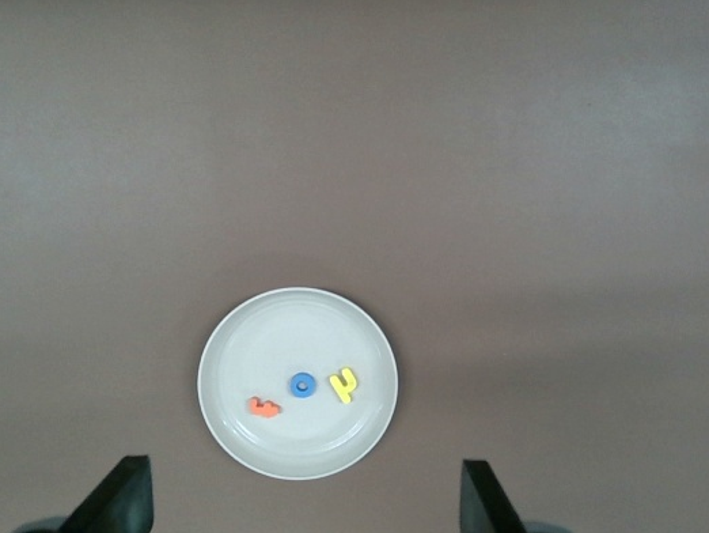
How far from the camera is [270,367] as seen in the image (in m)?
0.536

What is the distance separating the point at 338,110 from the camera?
51.6 centimetres

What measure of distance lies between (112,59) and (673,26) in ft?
1.798

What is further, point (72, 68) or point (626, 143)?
point (626, 143)

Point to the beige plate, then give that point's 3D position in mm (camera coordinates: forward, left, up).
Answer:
(302, 446), at (545, 55, -189)

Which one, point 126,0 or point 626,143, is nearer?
point 126,0

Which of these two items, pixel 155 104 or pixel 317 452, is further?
pixel 317 452

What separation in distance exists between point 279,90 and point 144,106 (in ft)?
0.429

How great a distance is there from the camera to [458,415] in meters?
0.555

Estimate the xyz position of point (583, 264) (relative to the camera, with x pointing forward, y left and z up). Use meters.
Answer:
(0.545, -0.236, 0.002)

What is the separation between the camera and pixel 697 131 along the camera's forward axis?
0.537 m

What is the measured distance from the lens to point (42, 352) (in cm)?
52.6

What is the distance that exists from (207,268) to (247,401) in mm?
143

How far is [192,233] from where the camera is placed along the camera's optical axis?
1.710ft

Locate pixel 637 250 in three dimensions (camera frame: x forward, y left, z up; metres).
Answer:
(0.546, -0.293, 0.016)

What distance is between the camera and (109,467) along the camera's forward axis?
0.542 meters

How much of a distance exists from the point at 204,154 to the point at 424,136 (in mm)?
217

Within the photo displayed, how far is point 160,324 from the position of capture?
1.736 ft
